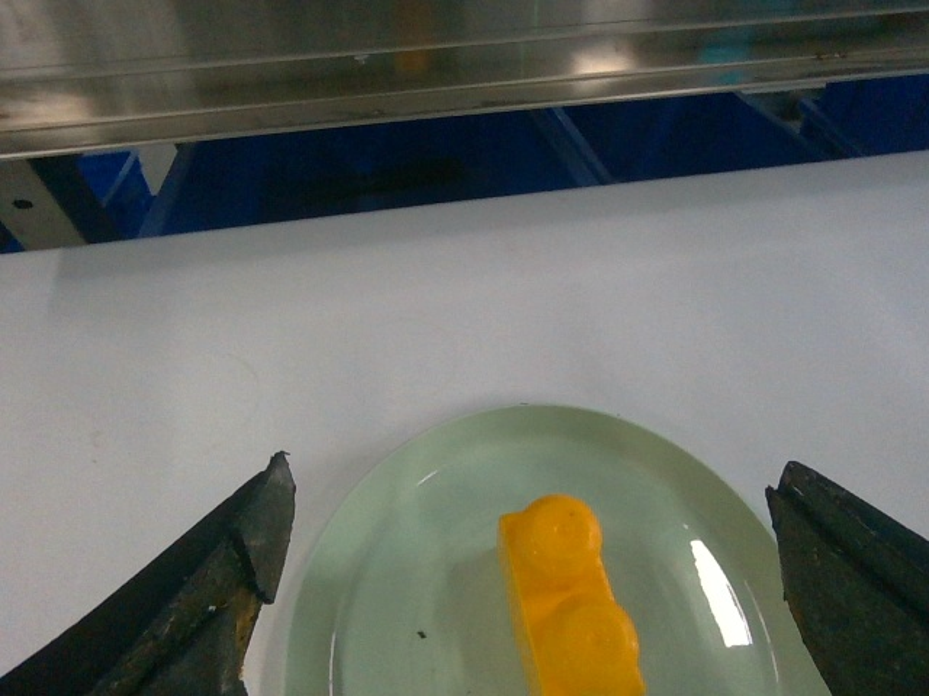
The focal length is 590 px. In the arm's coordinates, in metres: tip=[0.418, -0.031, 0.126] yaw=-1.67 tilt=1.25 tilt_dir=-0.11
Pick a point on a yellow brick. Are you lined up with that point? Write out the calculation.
Yellow brick: pixel (569, 609)
Going straight down, the gripper lands at: (510, 650)
Gap right in the image ~ 0.018 m
Gap up in the image ~ 0.006 m
Image right, in the arm's axes = (cos(yaw), sin(yaw)) = (cos(-1.67), sin(-1.67)) = (-0.099, -0.995)
Image up, in the arm's axes = (-sin(yaw), cos(yaw)) = (0.995, -0.099)
Move = gap right * image right + gap up * image up = 0.018 * (-0.099, -0.995) + 0.006 * (0.995, -0.099) = (0.004, -0.019) m
Goal = tip + move = (0.418, -0.031) + (0.004, -0.019) = (0.422, -0.050) m
Distance to move = sqrt(0.004**2 + (-0.019)**2) = 0.019 m
Lined up (within 0.02 m)? 0.019 < 0.02, so yes
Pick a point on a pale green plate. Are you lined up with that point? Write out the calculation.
Pale green plate: pixel (392, 582)
Going straight down, the gripper lands at: (510, 650)
Gap right in the image ~ -0.041 m
Gap up in the image ~ 0.032 m
Image right, in the arm's axes = (cos(yaw), sin(yaw)) = (cos(-1.67), sin(-1.67)) = (-0.099, -0.995)
Image up, in the arm's axes = (-sin(yaw), cos(yaw)) = (0.995, -0.099)
Move = gap right * image right + gap up * image up = -0.041 * (-0.099, -0.995) + 0.032 * (0.995, -0.099) = (0.036, 0.038) m
Goal = tip + move = (0.418, -0.031) + (0.036, 0.038) = (0.454, 0.007) m
Distance to move = sqrt(0.036**2 + 0.038**2) = 0.052 m
Lined up (within 0.02 m)? 0.052 >= 0.02, so no
